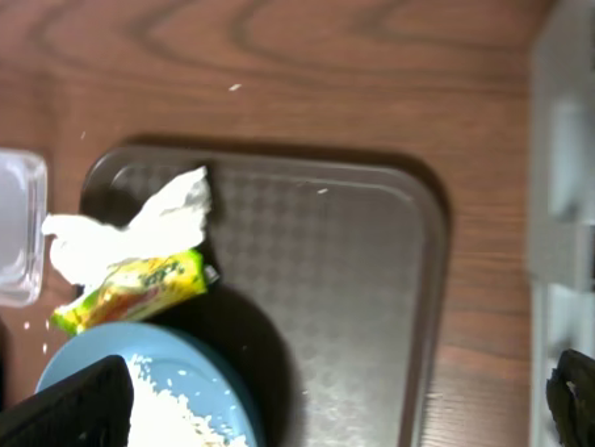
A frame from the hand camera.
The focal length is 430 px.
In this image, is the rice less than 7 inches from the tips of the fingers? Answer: nope
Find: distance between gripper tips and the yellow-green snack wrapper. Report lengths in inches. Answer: 11.4 inches
